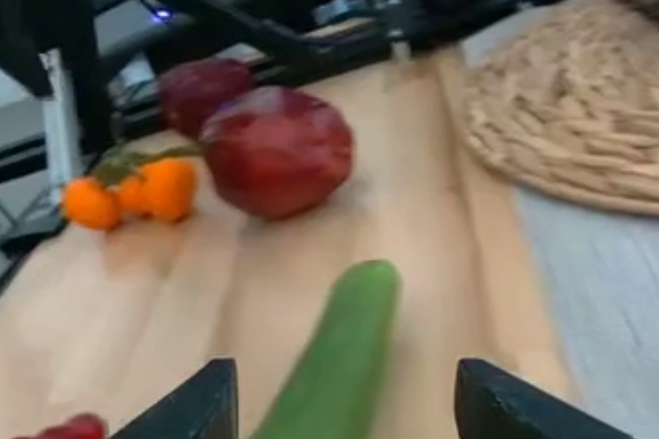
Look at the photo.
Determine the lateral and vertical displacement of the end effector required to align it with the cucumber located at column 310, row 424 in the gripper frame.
1 centimeter to the left / 7 centimeters down.
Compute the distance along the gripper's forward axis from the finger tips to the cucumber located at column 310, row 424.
About 9 centimeters.
